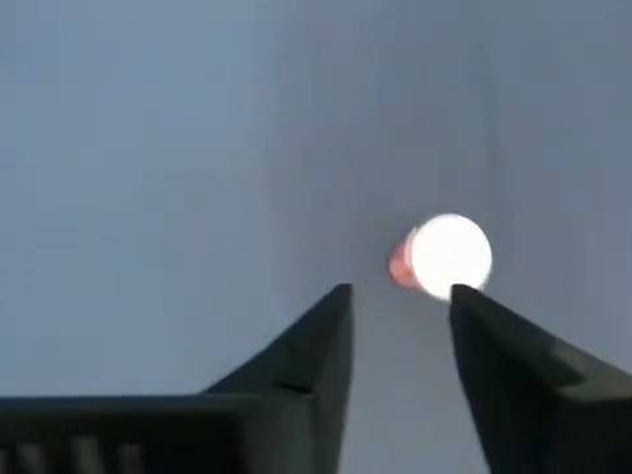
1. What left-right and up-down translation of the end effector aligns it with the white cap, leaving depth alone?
I'd say 0.013 m right and 0.002 m up.
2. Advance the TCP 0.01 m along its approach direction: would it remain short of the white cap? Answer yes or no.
Yes.
